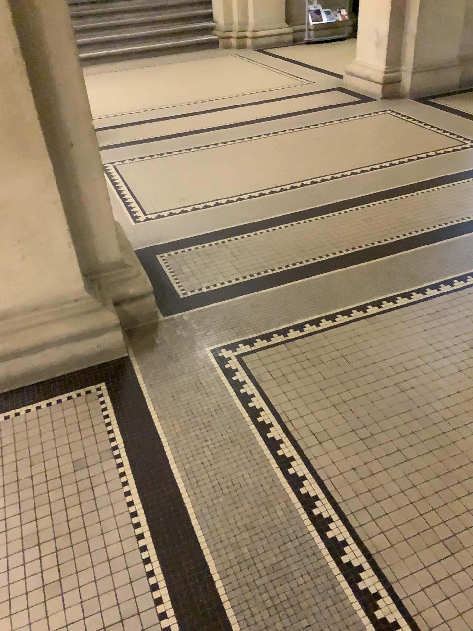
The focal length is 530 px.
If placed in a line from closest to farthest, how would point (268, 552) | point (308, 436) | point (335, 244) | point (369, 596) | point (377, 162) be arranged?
point (369, 596)
point (268, 552)
point (308, 436)
point (335, 244)
point (377, 162)

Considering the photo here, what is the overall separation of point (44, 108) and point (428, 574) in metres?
1.91

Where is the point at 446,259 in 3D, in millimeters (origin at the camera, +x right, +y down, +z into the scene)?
(1081, -256, 2697)

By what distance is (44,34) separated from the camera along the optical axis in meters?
1.76

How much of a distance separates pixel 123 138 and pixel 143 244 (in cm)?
214

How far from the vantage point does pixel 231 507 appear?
62.3 inches

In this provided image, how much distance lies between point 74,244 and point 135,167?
219cm

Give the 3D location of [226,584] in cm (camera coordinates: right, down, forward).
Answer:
(-2, 73, 139)

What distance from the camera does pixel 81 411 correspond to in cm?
196

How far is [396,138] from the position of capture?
14.2 ft

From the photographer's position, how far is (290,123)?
4867 mm

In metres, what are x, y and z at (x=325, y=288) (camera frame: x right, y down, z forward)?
(0.44, -0.10, 2.57)

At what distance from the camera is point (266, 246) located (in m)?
2.95

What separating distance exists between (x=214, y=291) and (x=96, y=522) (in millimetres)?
1297

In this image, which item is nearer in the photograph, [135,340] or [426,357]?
[426,357]

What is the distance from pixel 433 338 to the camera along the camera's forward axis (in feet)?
7.11

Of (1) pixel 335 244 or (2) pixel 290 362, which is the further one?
(1) pixel 335 244

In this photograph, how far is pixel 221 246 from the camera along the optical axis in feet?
9.77

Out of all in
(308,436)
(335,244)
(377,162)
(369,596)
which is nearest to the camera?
(369,596)

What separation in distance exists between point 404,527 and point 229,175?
2.91 meters

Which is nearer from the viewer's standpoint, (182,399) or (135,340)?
(182,399)

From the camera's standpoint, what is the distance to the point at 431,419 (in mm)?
1817

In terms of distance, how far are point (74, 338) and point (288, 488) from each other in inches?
40.9
